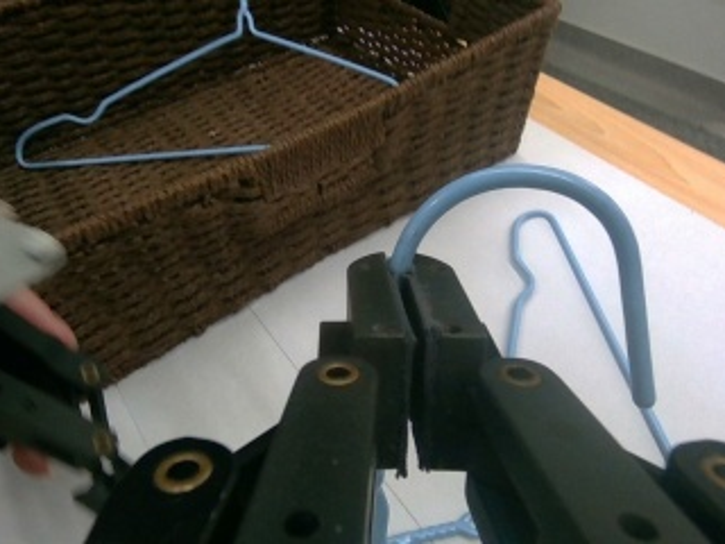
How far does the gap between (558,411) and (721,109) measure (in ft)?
6.005

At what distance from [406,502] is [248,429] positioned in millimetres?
94

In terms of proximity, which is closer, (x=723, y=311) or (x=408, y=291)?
(x=408, y=291)

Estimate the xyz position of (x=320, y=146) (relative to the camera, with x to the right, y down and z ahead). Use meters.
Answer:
(-0.023, -0.067, 0.263)

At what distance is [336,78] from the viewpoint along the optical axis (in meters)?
0.479

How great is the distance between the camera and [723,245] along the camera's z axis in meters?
0.345

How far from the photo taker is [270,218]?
10.93 inches

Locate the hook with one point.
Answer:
(553,187)

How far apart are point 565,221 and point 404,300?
0.996ft

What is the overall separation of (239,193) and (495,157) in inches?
8.84

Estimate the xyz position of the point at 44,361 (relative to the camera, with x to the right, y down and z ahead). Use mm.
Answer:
(-99, 28, 149)

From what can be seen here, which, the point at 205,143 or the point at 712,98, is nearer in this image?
the point at 205,143

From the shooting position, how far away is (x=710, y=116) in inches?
59.60

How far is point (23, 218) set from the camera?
0.372 m

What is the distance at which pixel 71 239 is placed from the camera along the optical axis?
8.18 inches

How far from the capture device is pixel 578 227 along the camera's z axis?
0.359 metres

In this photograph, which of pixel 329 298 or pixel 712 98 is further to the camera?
pixel 712 98

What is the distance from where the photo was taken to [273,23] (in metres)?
0.477
